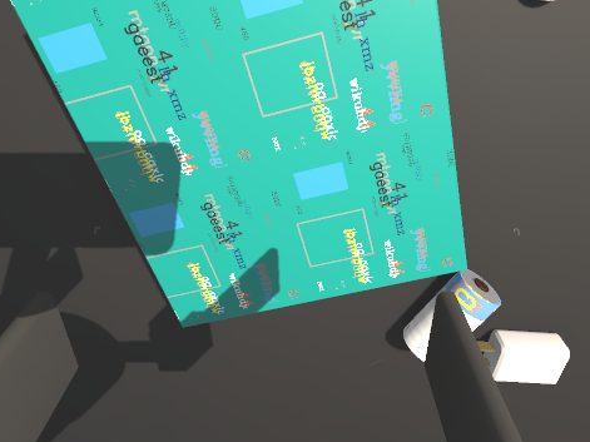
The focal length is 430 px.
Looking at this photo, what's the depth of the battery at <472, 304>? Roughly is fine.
22 cm

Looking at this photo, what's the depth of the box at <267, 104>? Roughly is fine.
16 cm

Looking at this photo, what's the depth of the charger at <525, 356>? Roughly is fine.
24 cm

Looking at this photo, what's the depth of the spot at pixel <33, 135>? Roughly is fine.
20 cm

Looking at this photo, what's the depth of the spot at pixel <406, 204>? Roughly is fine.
17 cm

